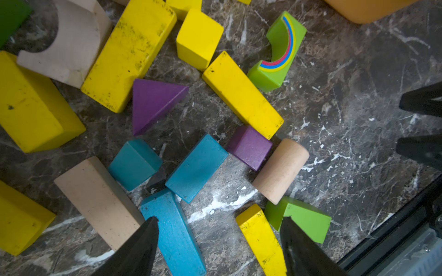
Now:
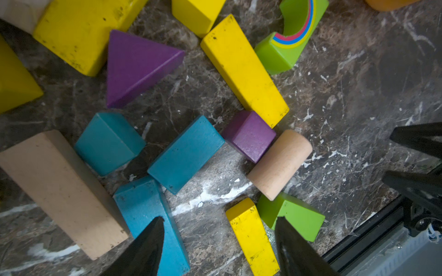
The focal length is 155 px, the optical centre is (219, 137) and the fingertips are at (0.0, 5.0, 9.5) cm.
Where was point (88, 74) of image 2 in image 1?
[118, 111]
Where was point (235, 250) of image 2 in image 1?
[247, 255]
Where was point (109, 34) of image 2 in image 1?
[133, 82]
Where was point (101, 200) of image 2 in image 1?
[130, 211]
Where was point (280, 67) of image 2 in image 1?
[270, 86]
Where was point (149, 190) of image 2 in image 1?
[167, 200]
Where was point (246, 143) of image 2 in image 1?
[246, 154]
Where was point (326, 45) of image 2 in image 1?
[314, 60]
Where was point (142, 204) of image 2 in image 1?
[162, 213]
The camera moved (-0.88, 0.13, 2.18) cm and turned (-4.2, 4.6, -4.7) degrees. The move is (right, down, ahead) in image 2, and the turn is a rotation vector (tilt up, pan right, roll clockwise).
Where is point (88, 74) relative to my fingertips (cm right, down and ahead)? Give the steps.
Match in image 1: (118, 111)
Lens distortion: small, but non-square pixels can throw off triangulation
Estimated depth ~ 9.9 cm
Right of the camera ~ -8.3 cm
Down from the camera ~ -3.8 cm
From the fingertips = (right, down, depth) - fingertips = (-8.3, -3.8, 9.9) - (0.0, 5.0, 9.5) = (-8.3, -8.8, 0.4) cm
Is that point where the fingertips would close? no
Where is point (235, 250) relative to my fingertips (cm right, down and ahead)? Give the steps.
Match in image 1: (247, 255)
Lens distortion: small
Corrected for the turn = (247, 255) rotated by (4.2, -4.6, 4.7) degrees = (225, 238)
Shift in y = 238 - 250 = -12 px
Pixels from centre = 238 - 137 = 101 px
Depth = (focal length * move down - pixels from centre * move ahead) / shift = (155 * 0.13 - 101 * 2.18) / (-12) = (20.15 - 220.18) / (-12) = -200.03 / (-12) = 16.7 cm
Right of the camera ~ 1.7 cm
Down from the camera ~ 11.4 cm
From the fingertips = (right, down, depth) - fingertips = (1.7, 11.4, 16.7) - (0.0, 5.0, 9.5) = (1.7, 6.4, 7.2) cm
Is that point where the fingertips would close? no
